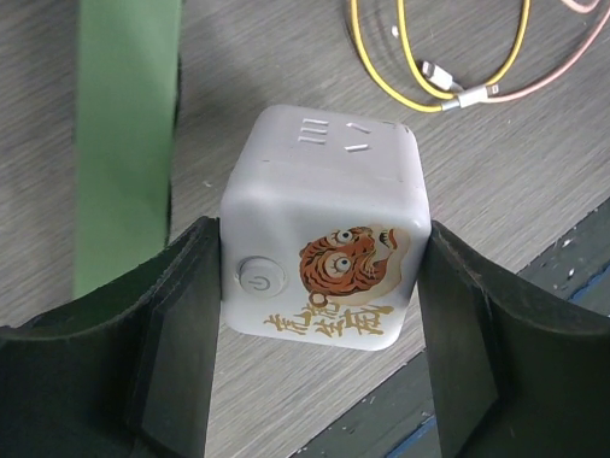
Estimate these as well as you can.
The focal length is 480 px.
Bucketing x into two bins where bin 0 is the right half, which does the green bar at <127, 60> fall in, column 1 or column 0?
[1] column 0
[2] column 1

2

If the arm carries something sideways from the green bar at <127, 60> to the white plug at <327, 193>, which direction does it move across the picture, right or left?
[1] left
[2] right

2

